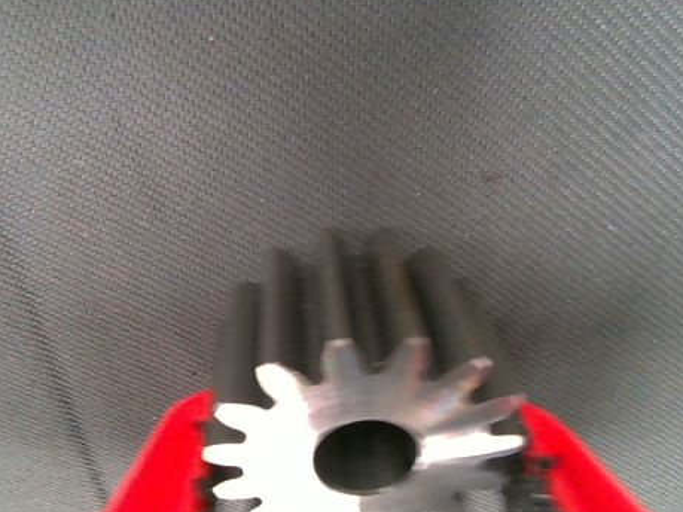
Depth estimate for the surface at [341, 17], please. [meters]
0.069
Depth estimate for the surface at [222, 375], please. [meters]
0.074
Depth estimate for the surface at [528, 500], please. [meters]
0.078
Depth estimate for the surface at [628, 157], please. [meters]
0.082
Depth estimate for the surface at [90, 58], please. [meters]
0.068
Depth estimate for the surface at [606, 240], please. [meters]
0.089
